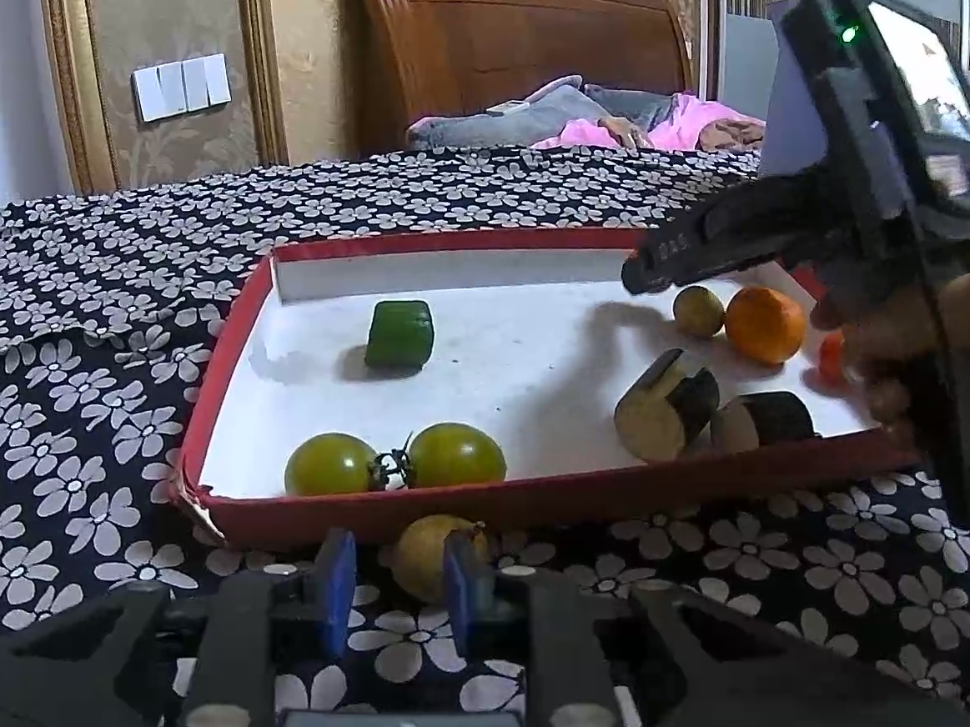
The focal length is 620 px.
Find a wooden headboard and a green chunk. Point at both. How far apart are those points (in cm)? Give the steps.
Wooden headboard: at (446, 34), depth ≈ 121.3 cm
Green chunk: at (400, 324), depth ≈ 28.3 cm
Offset in the image plane ≈ 76.5 cm
Depth offset = 121.3 − 28.3 = 93.0 cm
Distance = √(offset in the image plane² + depth offset²) = √(76.5² + 93.0²) = 120.4 cm
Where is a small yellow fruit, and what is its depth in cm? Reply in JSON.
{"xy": [696, 309], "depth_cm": 29.4}
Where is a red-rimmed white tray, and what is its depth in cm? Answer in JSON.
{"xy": [539, 332], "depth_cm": 31.5}
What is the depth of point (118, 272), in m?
0.442
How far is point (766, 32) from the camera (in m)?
2.567
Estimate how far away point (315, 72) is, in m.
1.116
